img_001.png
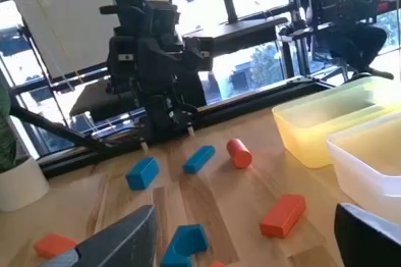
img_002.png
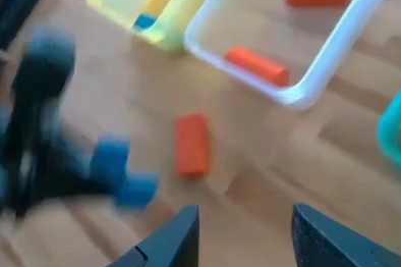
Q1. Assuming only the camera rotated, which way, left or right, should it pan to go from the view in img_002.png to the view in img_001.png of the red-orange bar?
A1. Left

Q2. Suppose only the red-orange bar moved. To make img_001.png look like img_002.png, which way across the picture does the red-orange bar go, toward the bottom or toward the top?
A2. Toward the top

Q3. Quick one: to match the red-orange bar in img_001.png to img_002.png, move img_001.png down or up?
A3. Up

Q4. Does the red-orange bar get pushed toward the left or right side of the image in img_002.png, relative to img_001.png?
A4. Left

